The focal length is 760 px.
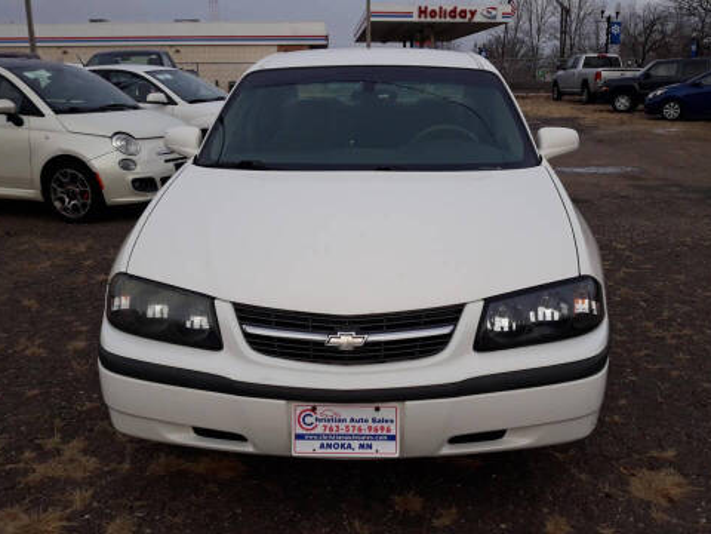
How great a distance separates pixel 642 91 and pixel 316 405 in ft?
73.5

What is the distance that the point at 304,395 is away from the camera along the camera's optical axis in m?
2.26

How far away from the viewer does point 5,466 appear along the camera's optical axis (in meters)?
2.96

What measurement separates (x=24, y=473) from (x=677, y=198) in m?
7.82

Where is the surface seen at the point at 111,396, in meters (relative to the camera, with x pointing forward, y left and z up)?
(2.52, 0.80, -0.43)

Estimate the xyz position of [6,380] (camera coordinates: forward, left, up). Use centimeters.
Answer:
(377, 172, -56)

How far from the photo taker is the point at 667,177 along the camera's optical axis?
10.3 m

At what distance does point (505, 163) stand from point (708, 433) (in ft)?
4.72

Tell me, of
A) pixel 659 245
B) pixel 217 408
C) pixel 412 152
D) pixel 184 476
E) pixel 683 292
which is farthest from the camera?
pixel 659 245

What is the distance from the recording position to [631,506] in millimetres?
2653

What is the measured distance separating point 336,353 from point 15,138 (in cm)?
613

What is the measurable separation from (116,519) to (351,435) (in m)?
0.93

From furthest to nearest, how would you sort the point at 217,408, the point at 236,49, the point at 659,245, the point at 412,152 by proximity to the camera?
1. the point at 236,49
2. the point at 659,245
3. the point at 412,152
4. the point at 217,408

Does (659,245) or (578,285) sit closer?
(578,285)

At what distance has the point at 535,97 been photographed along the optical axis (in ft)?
113

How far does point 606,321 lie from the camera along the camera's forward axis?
254 cm

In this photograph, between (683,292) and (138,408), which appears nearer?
(138,408)

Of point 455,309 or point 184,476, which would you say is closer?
point 455,309

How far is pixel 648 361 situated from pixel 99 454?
2.72m

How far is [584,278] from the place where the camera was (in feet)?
8.21

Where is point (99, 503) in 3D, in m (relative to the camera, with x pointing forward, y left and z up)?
(2.70, 0.91, -0.84)

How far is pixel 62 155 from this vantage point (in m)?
7.26

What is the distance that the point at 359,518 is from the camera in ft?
8.51
